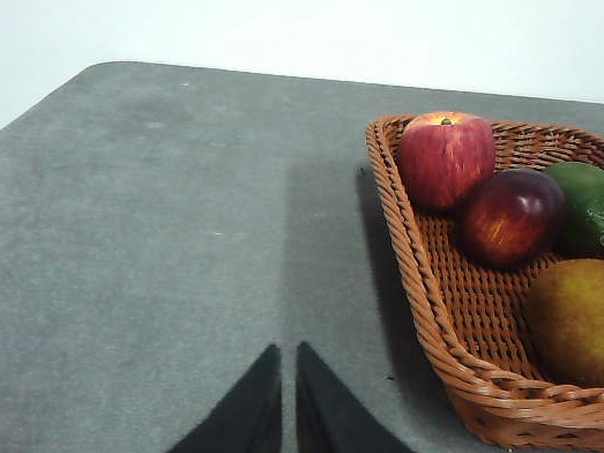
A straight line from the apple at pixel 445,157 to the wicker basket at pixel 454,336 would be 18.5 cm long.
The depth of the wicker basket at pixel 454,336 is 21.2 cm.
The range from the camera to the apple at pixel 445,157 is 36.8 cm.
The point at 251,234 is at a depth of 37.6 cm.
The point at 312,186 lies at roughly 44.8 cm from the camera.
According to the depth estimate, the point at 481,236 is 33.3 cm from the camera.
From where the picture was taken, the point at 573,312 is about 25.8 cm away.
